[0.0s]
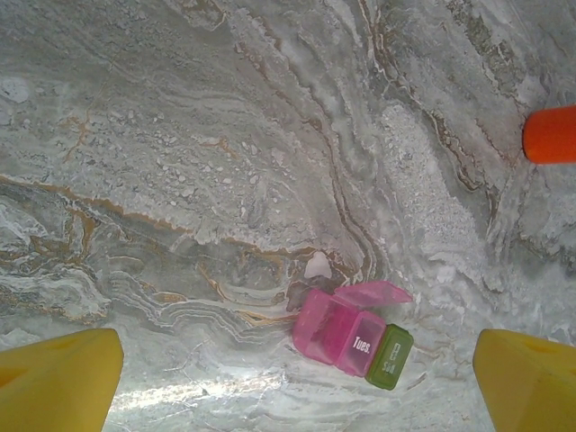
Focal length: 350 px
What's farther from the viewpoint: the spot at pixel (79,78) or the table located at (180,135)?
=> the table located at (180,135)
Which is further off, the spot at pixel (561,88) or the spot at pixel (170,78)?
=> the spot at pixel (561,88)
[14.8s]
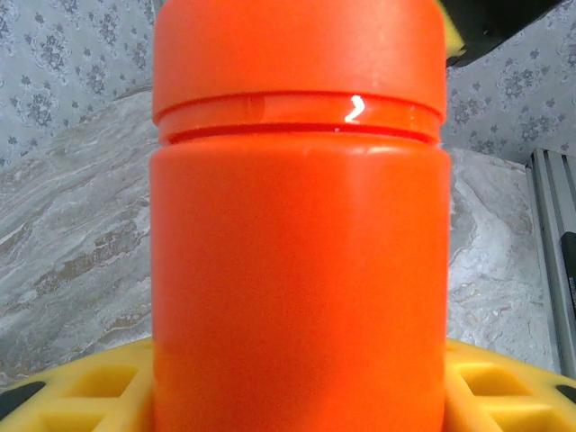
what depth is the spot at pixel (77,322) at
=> 33.9 cm
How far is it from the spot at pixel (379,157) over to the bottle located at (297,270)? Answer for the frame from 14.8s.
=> 1.8 cm
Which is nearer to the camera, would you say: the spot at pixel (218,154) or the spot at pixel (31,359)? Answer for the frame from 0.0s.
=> the spot at pixel (31,359)
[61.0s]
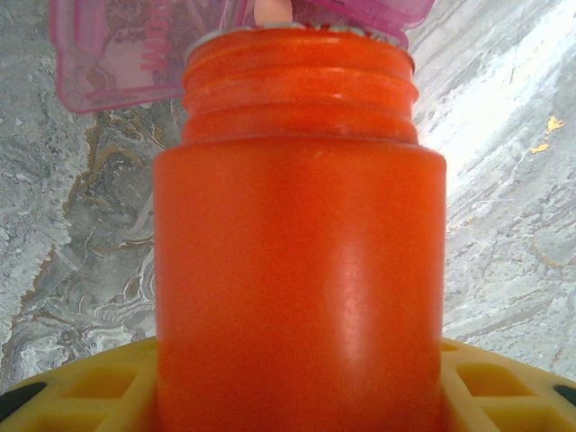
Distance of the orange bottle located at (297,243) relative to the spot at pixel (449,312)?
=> 12.5 cm
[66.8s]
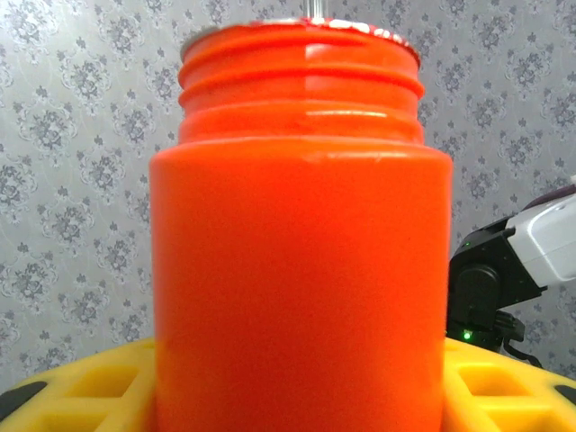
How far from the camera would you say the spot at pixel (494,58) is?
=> 59.7 cm
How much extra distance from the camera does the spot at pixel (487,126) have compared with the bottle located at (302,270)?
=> 57.5 cm
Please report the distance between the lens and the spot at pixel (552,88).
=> 55.6 cm
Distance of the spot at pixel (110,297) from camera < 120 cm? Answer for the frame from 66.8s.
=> yes
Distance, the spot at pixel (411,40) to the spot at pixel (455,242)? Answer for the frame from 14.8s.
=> 44.6 cm
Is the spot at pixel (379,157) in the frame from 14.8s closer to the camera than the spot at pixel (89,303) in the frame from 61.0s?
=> yes
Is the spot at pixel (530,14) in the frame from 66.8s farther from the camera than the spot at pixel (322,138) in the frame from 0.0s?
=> yes
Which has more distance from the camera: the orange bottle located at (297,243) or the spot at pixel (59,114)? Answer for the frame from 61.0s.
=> the spot at pixel (59,114)
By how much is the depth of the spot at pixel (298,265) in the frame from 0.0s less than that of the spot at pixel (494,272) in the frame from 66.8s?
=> 7.3 cm
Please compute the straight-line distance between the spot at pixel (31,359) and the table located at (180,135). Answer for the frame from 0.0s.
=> 13.1 cm
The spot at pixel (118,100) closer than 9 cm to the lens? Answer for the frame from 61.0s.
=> no
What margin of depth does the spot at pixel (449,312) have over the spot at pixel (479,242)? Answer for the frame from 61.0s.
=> 2.0 cm
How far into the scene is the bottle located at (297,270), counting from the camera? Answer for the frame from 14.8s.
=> 4.6 cm
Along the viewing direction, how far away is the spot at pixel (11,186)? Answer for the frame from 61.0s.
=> 13.2 cm
